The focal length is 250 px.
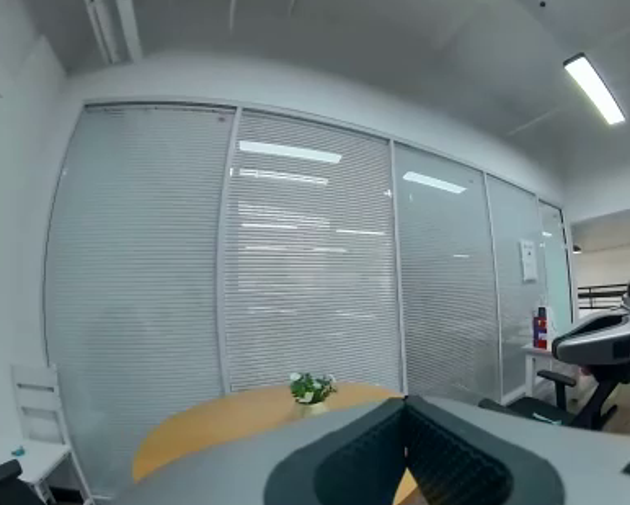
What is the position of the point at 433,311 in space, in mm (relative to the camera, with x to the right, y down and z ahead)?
(823, 424, 1563)

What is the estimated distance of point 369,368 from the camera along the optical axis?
4.664 feet

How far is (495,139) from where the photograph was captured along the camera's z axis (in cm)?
207.2

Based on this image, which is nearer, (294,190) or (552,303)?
(294,190)

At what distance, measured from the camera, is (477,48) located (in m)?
1.618

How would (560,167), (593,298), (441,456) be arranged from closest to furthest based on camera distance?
(441,456), (560,167), (593,298)

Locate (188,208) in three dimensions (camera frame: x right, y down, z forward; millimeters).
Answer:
(-715, -245, 1399)

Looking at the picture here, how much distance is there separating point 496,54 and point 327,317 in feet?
9.383

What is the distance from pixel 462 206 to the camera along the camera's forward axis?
5.865 feet

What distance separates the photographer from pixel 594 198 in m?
1.836

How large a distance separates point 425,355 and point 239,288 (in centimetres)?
127.8

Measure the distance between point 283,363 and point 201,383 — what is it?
0.455m

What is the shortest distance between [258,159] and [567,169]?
13.275ft

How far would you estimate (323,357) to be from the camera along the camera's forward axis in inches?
54.86

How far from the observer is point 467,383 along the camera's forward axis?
4.973 feet

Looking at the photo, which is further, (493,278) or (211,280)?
(493,278)

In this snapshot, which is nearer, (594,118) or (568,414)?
(568,414)

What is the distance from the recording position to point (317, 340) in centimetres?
140.6

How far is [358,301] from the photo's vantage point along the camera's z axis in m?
1.488

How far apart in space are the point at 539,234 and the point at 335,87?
2.623m

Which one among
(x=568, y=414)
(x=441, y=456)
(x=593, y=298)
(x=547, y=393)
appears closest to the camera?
(x=441, y=456)

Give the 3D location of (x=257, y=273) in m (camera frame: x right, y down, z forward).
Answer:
(-0.324, 0.115, 1.415)

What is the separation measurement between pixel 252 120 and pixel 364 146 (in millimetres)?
780
